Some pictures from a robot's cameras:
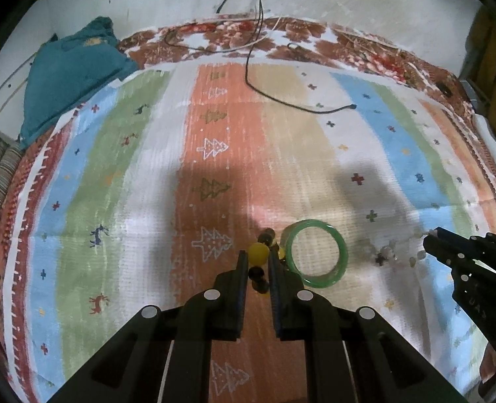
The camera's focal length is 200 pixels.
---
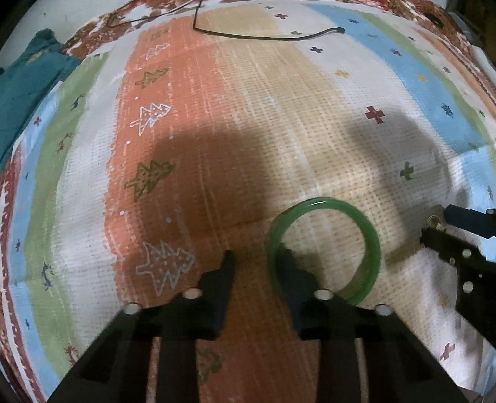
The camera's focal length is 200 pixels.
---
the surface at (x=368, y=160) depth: 13 centimetres
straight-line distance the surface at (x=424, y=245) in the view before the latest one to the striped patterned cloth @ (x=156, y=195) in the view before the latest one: 29 centimetres
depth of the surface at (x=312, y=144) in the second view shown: 13 centimetres
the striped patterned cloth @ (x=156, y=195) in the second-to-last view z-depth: 22 centimetres
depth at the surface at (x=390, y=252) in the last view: 11 centimetres
